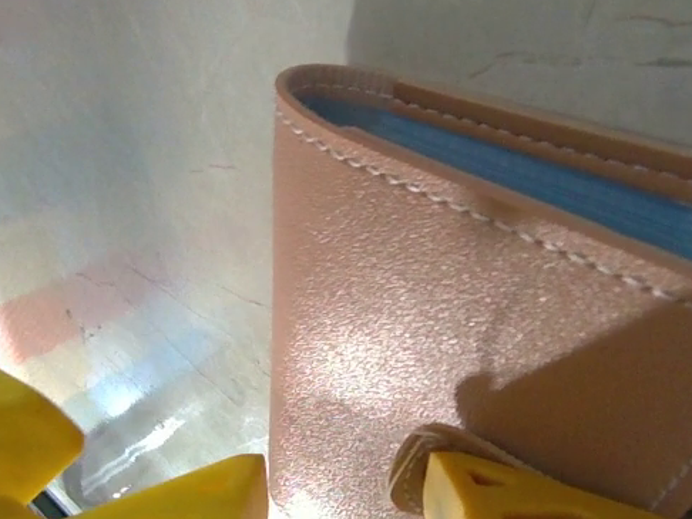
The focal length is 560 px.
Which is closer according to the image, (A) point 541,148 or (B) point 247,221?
(A) point 541,148

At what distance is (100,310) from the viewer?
20.4 centimetres

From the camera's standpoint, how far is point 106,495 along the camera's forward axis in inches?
12.13

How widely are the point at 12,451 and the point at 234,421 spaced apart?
0.081m

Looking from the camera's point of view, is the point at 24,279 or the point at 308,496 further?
the point at 24,279

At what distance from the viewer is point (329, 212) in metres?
0.083

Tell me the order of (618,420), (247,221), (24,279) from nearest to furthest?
(618,420)
(247,221)
(24,279)

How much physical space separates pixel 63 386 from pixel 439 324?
9.93 inches

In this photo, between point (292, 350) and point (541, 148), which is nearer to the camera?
point (541, 148)

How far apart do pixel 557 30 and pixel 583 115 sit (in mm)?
11

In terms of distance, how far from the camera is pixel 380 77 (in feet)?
0.293

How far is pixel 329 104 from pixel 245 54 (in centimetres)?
3.0

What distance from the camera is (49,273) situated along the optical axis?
222 mm

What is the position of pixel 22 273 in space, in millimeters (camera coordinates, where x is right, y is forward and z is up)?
(-142, 242, -6)

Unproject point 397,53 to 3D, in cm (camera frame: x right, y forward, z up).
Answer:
(0.8, 8.8, 3.2)

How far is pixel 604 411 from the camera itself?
68mm

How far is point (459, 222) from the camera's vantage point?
0.227 ft

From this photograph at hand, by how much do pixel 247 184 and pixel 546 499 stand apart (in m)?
0.085

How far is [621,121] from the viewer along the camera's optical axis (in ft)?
0.236

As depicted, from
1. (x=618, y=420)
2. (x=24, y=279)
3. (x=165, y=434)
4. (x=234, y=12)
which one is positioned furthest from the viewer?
(x=24, y=279)

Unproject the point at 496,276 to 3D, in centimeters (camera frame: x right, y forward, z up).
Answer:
(1.9, 6.9, -0.2)

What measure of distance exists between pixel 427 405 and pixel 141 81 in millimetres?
100

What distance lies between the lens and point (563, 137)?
0.074m
